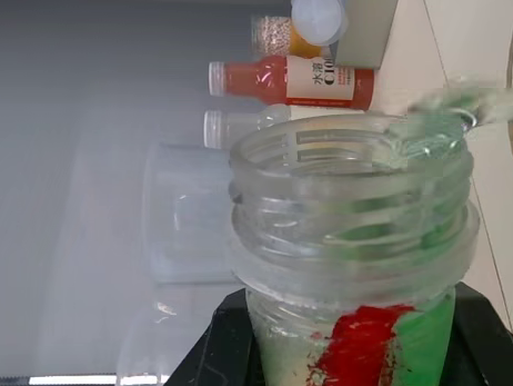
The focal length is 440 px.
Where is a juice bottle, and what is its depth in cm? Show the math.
Pixel: (290, 80)
Endpoints: (209, 75), (373, 85)
Size in pixels = √((373 - 209)² + (85 - 75)²) = 164 px
True size ≈ 19.3 cm
Distance = focal length × true size / size in pixels = 440 × 19.3 / 164 = 51.8 cm
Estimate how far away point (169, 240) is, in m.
0.449
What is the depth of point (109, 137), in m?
0.833
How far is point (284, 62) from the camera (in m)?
0.505
